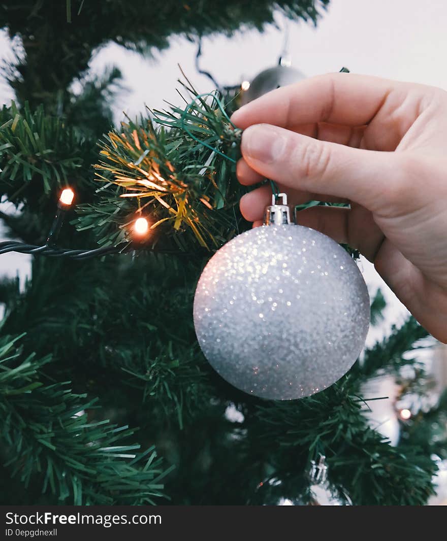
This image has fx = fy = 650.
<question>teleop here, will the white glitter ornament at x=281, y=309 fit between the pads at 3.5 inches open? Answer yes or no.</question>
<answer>yes</answer>
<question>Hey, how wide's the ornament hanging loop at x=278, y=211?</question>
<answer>The ornament hanging loop at x=278, y=211 has a width of 0.4 inches.</answer>
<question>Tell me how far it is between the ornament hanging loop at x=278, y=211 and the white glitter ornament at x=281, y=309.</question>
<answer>A string stretched from the ornament hanging loop at x=278, y=211 to the white glitter ornament at x=281, y=309 would measure 1.8 inches.</answer>
